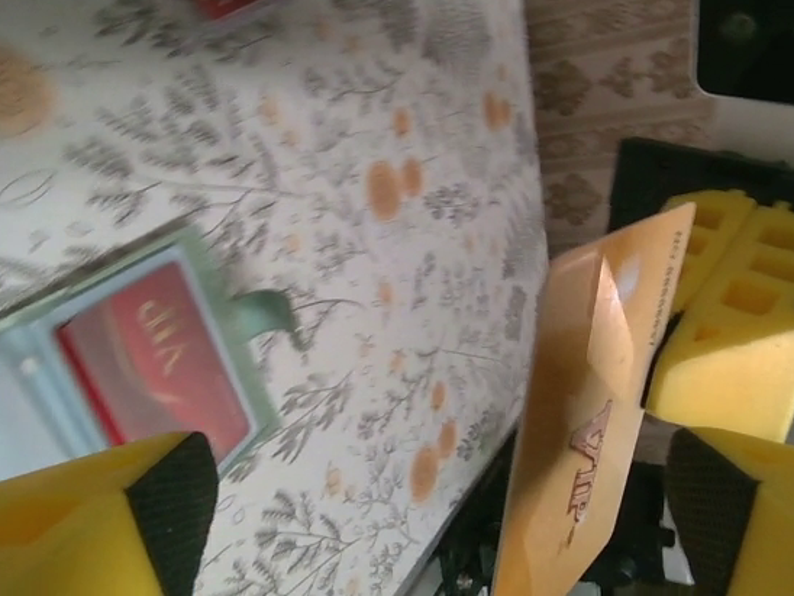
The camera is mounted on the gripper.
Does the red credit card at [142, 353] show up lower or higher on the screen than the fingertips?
Higher.
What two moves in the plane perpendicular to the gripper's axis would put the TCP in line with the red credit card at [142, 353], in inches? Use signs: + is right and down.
[-4.2, 2.1]
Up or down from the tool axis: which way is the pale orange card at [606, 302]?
up
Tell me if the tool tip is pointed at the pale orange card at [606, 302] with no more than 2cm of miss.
No.
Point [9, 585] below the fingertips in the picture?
Yes.
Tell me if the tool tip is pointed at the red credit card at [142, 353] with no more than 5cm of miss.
No.
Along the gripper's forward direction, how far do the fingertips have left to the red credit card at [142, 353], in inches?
3.9
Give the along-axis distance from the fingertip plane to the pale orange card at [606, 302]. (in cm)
0.9
